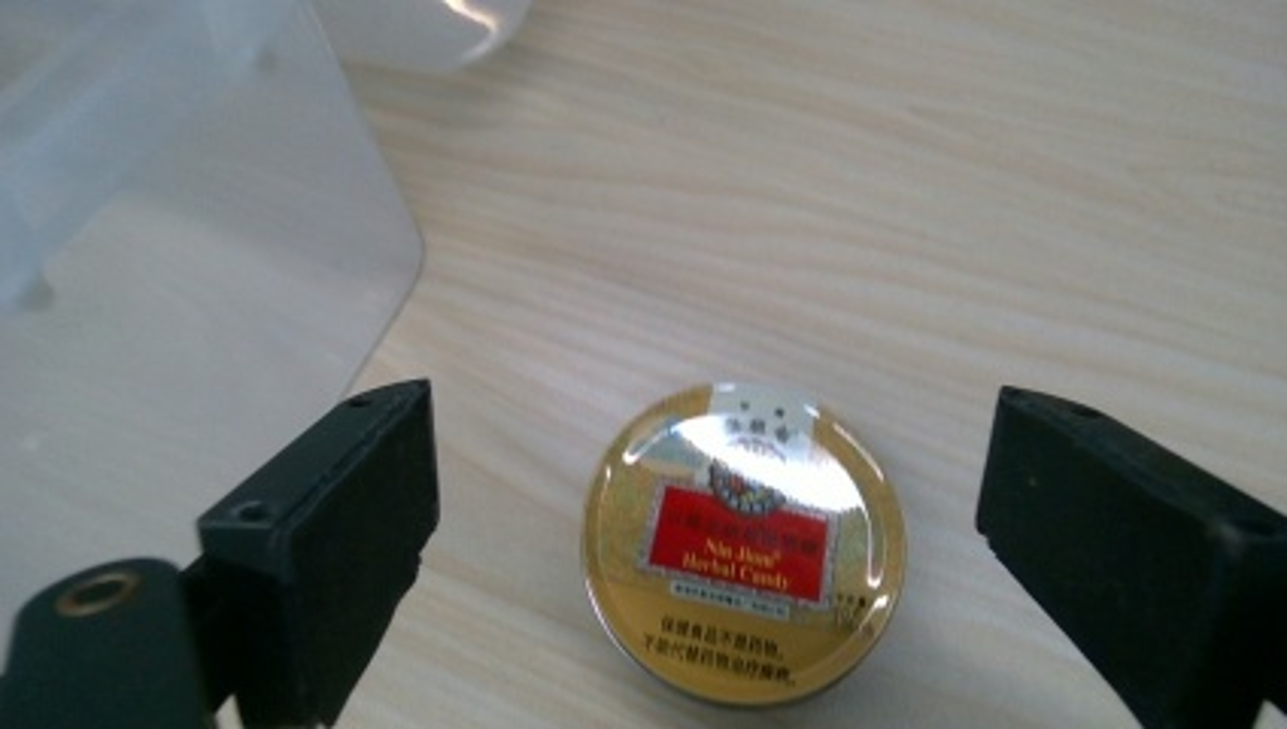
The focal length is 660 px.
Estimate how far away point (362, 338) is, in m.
0.196
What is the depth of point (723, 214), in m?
0.213
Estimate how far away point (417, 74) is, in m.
0.253
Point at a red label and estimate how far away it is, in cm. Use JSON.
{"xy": [763, 554], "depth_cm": 14.0}
